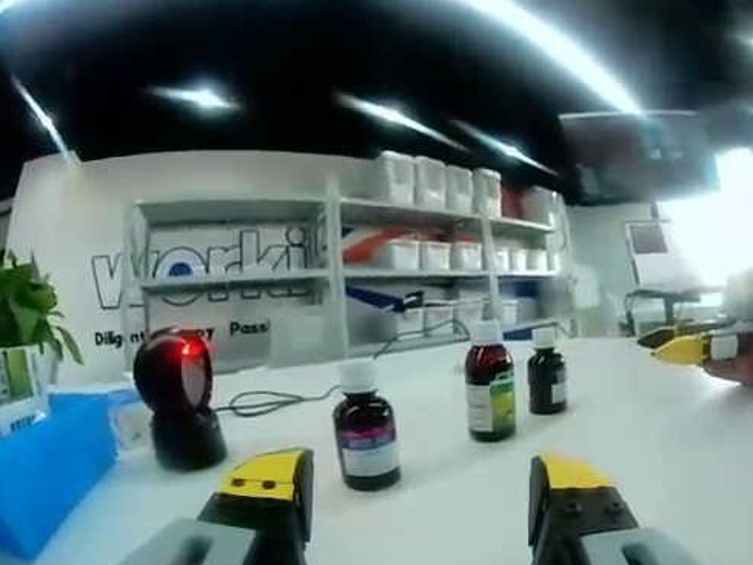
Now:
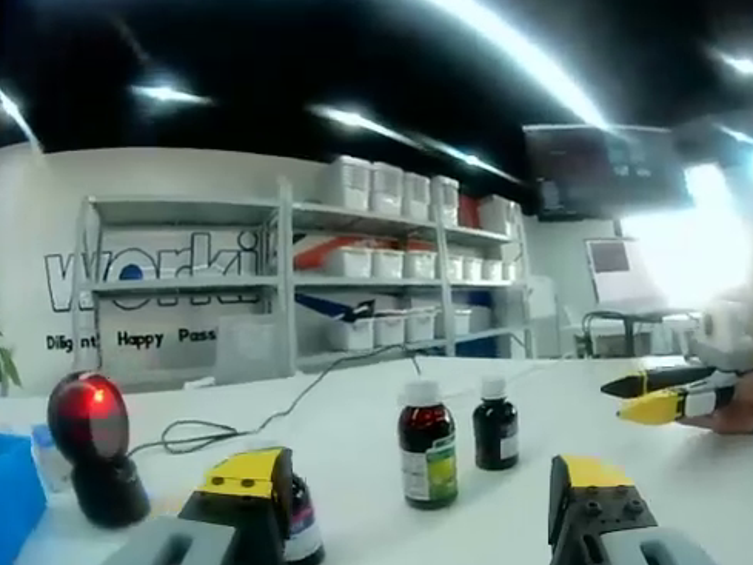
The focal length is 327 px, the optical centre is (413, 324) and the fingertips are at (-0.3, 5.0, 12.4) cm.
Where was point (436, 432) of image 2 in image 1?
[498, 367]
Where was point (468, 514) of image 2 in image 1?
[522, 451]
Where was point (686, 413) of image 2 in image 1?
[711, 356]
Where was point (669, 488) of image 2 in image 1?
[698, 438]
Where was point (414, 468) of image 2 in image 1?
[479, 401]
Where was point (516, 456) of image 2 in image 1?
[565, 402]
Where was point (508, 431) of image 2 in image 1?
[559, 378]
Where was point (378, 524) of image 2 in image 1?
[443, 454]
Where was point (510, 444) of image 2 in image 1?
[560, 389]
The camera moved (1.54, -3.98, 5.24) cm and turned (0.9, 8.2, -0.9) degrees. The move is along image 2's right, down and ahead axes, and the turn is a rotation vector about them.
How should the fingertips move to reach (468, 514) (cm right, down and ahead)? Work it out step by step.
In image 1: (522, 451)
Lens distortion: too large to triangulate
Estimated depth ≈ 23.2 cm
Right of the camera ≈ 4.6 cm
Down from the camera ≈ 15.6 cm
Offset = (right, down, depth) − fingertips = (4.6, 15.6, 23.2) − (-0.3, 5.0, 12.4) = (4.9, 10.6, 10.8) cm
If I closed now, would that point be between the fingertips? no
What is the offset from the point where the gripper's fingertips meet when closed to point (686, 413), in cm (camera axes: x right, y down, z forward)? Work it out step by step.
In image 1: (711, 356)
Lens distortion: too large to triangulate
Estimated depth ≈ 20.7 cm
Right of the camera ≈ 24.4 cm
Down from the camera ≈ 8.0 cm
Offset = (right, down, depth) − fingertips = (24.4, 8.0, 20.7) − (-0.3, 5.0, 12.4) = (24.7, 3.0, 8.3) cm
If I closed now, would that point be between the fingertips? no
